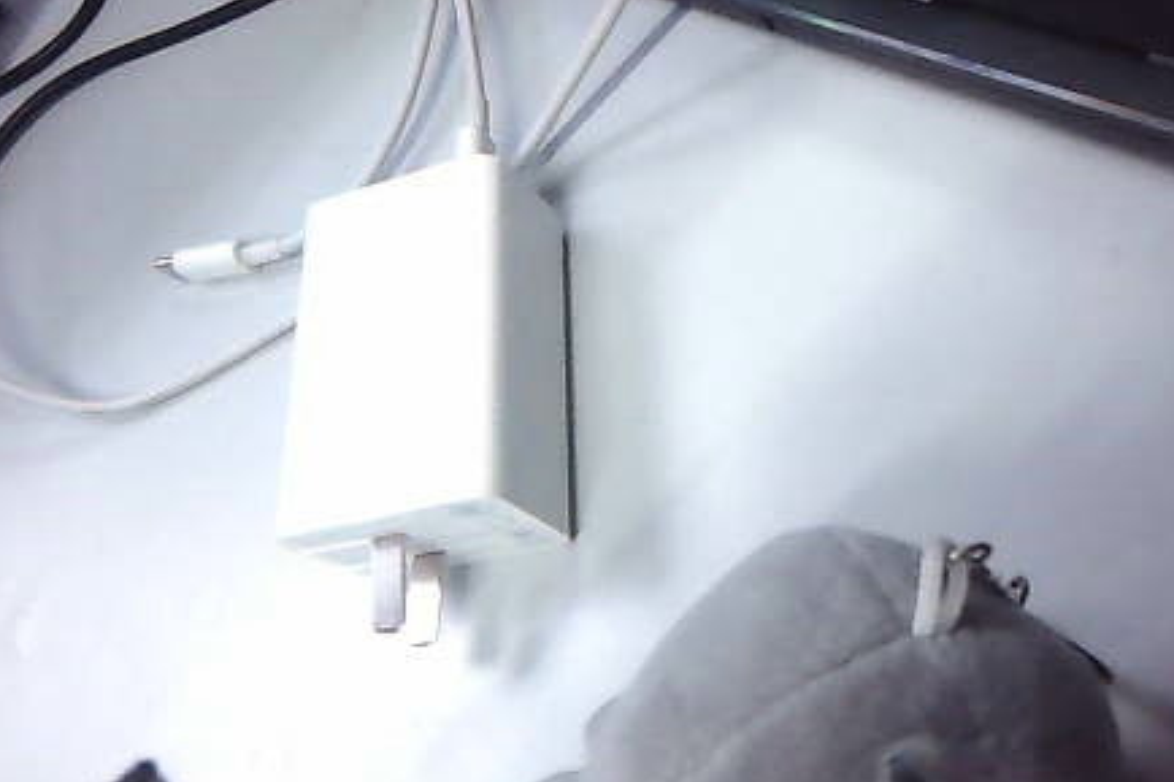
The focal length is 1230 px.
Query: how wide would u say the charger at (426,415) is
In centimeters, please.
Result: 4.9cm.
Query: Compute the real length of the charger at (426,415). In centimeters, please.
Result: 7.0cm.
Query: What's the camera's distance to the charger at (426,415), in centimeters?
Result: 20.6cm.
